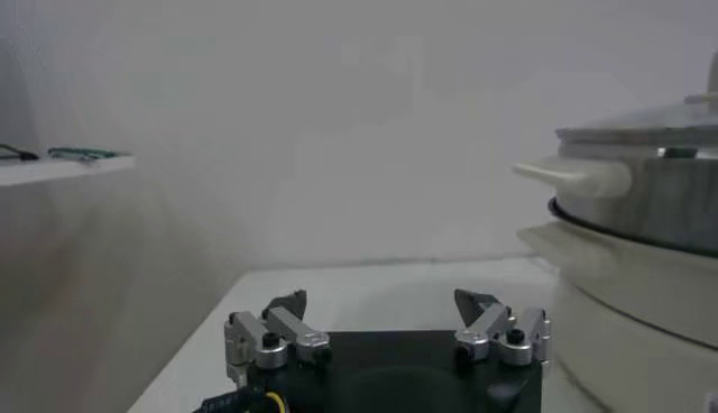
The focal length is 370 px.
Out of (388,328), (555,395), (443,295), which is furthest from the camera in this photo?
(443,295)

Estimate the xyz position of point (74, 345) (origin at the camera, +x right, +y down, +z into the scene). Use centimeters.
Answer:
(-54.2, 25.4, 68.7)

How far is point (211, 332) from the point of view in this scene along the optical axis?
44.8 cm

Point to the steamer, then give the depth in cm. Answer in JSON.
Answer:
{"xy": [656, 185], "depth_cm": 22.1}

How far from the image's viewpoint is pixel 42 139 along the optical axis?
0.60 metres

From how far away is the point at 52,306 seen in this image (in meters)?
0.67

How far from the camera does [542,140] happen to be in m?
0.60

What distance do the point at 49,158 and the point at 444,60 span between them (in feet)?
1.78

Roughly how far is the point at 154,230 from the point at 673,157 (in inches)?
27.27

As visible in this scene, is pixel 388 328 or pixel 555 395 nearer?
pixel 555 395

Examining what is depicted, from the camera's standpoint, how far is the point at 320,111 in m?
0.59

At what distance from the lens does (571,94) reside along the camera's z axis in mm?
578

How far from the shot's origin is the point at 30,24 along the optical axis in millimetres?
564

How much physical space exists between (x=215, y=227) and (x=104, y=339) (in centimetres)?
31.7

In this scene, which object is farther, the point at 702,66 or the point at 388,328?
the point at 702,66

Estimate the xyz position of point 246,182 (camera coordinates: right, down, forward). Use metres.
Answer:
(-0.195, -0.046, 0.617)

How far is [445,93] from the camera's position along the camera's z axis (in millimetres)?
580

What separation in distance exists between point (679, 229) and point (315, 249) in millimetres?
509
